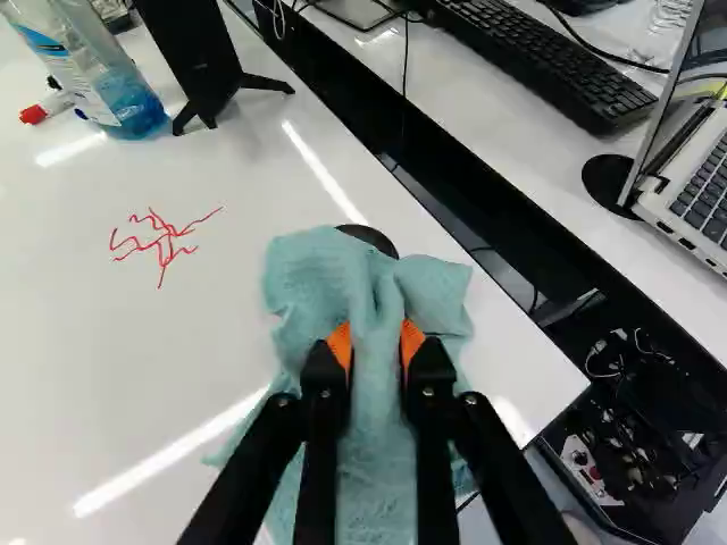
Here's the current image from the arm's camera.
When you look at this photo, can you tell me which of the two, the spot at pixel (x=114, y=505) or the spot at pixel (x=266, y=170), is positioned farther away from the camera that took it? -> The spot at pixel (x=266, y=170)
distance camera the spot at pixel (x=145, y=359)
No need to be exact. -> 209mm
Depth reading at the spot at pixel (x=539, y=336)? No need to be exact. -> 216mm
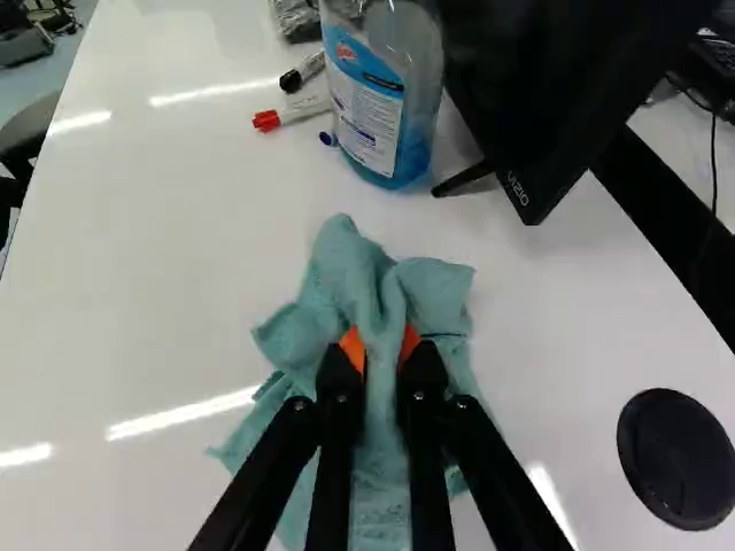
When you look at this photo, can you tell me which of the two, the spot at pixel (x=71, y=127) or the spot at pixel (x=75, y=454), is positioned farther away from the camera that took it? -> The spot at pixel (x=71, y=127)
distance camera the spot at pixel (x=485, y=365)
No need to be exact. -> 209mm
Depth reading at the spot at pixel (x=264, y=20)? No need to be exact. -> 424mm
